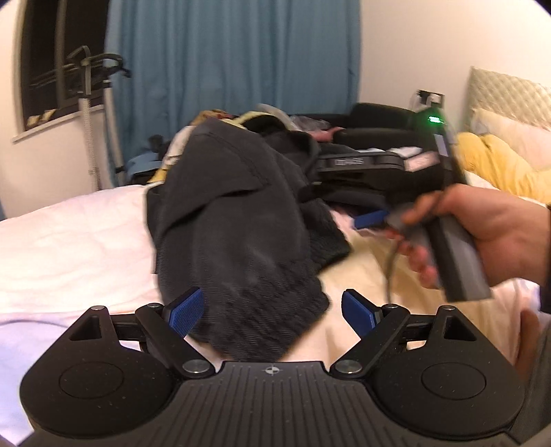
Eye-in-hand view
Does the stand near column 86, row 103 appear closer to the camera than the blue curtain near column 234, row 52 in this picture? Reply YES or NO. YES
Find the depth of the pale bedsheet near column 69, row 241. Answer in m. 0.311
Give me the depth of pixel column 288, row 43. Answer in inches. 53.2
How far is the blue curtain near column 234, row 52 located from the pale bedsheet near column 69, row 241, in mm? 1465
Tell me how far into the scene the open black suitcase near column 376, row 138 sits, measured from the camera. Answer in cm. 107.0
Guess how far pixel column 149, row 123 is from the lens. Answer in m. 1.299
